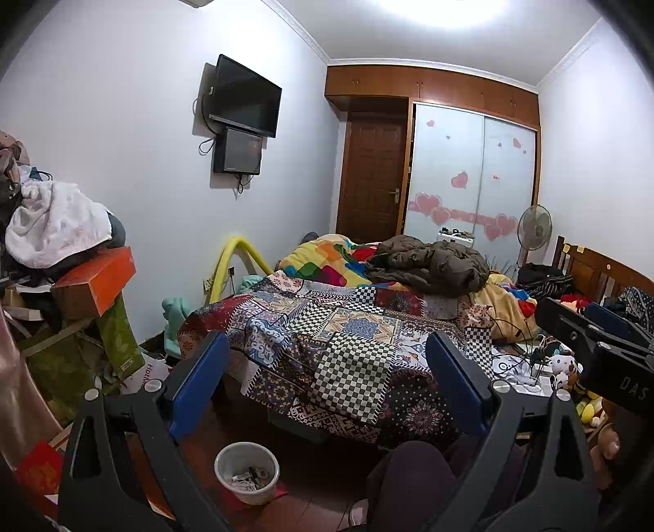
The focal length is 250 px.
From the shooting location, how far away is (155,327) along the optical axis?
113.7 cm

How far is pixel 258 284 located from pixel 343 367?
57.9 centimetres

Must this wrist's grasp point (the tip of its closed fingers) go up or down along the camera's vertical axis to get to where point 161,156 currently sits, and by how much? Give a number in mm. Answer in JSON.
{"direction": "up", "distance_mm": 580}

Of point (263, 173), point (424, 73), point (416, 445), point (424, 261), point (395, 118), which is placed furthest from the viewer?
point (395, 118)

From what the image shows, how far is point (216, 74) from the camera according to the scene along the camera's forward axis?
1023mm

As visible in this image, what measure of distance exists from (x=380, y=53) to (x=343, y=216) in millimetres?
2255

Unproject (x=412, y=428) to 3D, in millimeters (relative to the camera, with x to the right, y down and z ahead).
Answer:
(220, 427, 522)

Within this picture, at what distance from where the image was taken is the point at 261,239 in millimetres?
2032

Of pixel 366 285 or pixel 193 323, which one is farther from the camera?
pixel 366 285

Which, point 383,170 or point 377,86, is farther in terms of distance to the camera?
point 383,170

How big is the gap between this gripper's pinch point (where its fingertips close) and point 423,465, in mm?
409

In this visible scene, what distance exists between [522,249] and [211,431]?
2.835 metres

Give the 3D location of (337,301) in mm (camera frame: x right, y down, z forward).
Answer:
(38, 150, 998)

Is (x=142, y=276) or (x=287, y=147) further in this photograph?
(x=287, y=147)

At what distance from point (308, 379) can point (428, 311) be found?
0.579 metres

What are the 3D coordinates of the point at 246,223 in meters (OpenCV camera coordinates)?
(-0.610, -0.303, 1.802)

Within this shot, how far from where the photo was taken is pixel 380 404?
0.576m

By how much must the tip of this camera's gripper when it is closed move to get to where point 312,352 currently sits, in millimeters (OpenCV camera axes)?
(-42, 214, 539)

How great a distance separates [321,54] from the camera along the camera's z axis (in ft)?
6.928

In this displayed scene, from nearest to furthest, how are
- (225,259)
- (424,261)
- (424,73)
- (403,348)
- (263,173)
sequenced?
(403,348)
(424,261)
(225,259)
(263,173)
(424,73)

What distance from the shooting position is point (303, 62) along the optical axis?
190.3cm

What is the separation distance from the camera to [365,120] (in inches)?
118.39

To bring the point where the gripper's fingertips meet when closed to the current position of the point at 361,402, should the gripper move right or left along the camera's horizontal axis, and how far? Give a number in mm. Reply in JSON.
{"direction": "right", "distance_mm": 88}

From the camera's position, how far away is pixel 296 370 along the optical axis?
25.70 inches

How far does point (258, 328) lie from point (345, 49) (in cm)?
293.6

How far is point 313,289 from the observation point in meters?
1.178

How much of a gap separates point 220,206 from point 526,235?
2.476 metres
